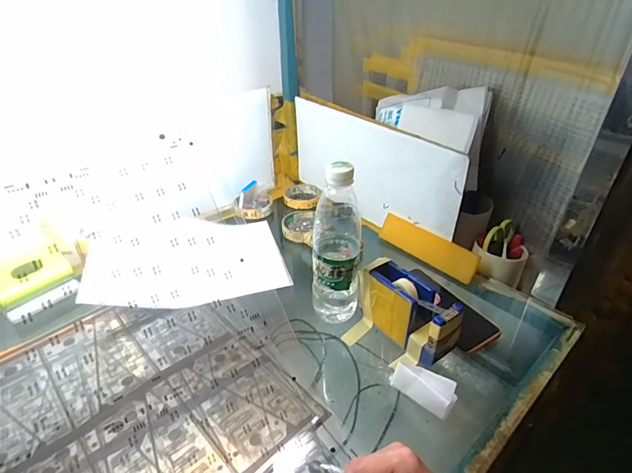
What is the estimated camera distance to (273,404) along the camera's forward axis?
42.7 centimetres

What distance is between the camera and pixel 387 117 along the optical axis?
75.1cm

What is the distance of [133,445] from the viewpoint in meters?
0.388

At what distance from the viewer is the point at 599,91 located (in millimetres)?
485

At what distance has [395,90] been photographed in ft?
2.643

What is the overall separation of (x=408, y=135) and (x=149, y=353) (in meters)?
0.504

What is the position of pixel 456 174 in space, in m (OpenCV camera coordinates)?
(0.214, -0.095, 0.572)

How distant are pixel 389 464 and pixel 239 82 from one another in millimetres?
724

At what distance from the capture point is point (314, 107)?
30.60 inches

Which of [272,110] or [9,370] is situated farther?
[272,110]

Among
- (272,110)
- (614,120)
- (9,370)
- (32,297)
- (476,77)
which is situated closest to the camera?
(614,120)

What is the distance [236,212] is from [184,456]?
1.672ft

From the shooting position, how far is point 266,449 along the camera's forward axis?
0.382 m

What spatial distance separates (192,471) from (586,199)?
1.812ft

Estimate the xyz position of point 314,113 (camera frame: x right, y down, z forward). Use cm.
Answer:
(-0.3, -25.7, 78.0)

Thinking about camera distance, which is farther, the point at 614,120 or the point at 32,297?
the point at 32,297

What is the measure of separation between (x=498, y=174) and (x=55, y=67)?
0.784 meters

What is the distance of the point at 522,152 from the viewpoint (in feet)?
1.994

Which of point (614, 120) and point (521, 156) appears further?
point (521, 156)

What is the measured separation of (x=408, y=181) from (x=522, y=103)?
208mm

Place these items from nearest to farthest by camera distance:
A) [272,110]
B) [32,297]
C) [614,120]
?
1. [614,120]
2. [32,297]
3. [272,110]

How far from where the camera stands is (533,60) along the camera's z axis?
22.10 inches

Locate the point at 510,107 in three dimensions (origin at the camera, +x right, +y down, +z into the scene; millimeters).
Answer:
(314, -209, 604)
